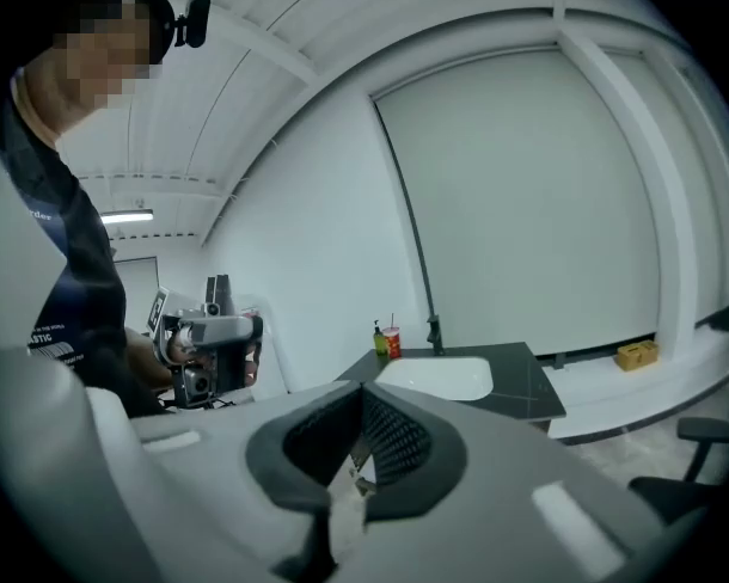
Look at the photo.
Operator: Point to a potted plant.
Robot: No potted plant in view, so I can't say.
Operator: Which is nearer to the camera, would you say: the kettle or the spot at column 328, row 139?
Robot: I don't see a kettle.
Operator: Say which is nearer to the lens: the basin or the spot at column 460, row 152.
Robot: Closer: the basin
